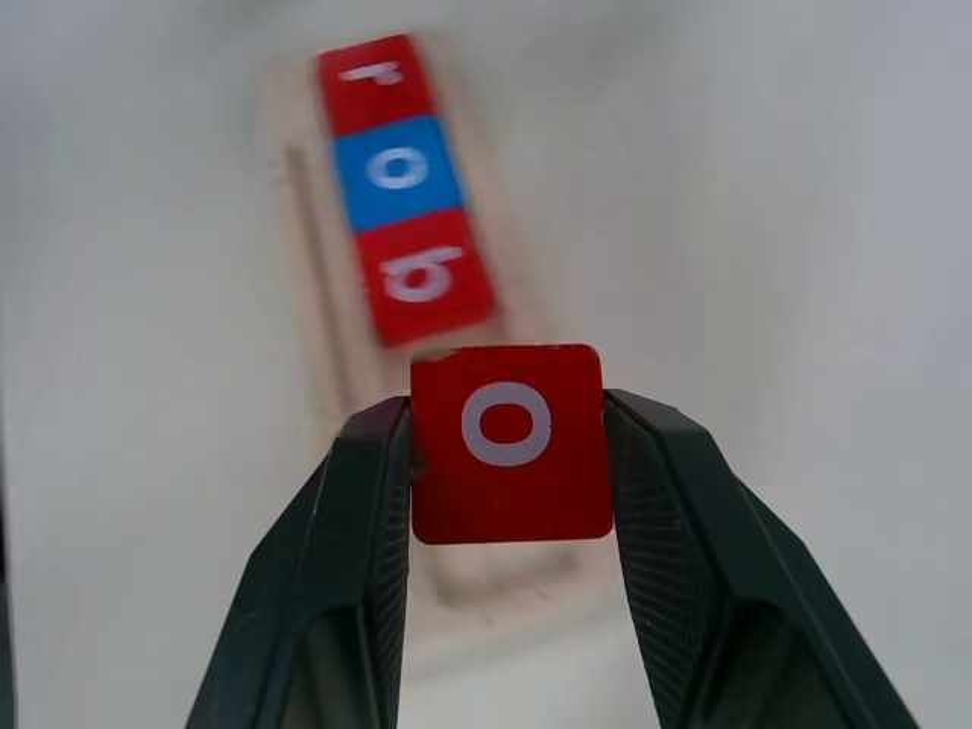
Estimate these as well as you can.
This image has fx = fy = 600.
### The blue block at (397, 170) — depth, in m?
0.171 m

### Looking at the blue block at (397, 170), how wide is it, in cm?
3.2 cm

